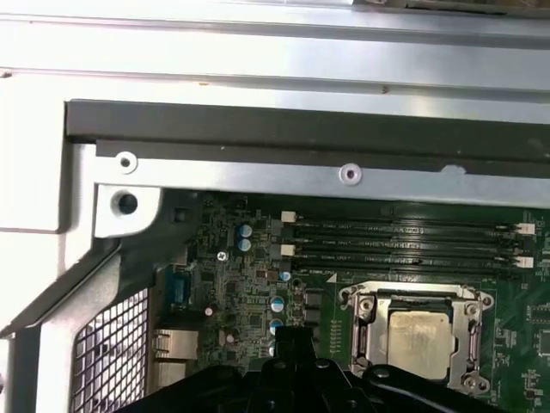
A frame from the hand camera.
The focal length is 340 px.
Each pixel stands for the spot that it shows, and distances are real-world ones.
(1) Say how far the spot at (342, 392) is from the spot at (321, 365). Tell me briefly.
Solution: They're about 2.2 cm apart.
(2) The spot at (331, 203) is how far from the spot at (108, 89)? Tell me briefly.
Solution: ~18.3 cm
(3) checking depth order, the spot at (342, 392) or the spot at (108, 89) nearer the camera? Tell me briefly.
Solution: Pretty sure it's the spot at (342, 392).
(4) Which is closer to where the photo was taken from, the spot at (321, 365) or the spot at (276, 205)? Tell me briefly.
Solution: the spot at (321, 365)
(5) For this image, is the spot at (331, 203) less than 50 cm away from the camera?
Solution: Yes
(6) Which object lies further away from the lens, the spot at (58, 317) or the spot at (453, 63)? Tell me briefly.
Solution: My answer is the spot at (453, 63).
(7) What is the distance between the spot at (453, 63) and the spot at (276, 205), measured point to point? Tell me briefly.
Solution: Best guess: 17.3 cm.
